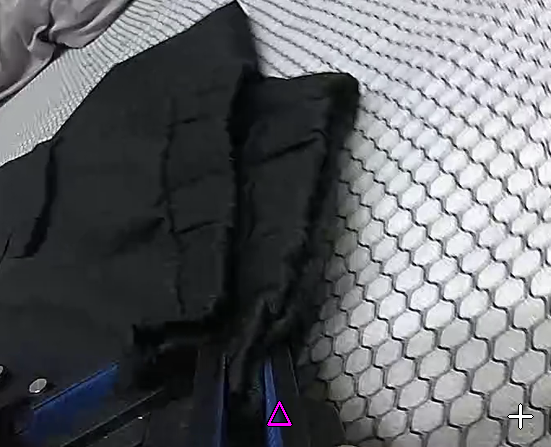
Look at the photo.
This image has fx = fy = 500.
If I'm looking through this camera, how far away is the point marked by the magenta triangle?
About 9.4 cm.
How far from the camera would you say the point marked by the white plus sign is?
About 11.5 cm.
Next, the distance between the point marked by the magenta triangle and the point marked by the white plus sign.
About 7.1 cm.
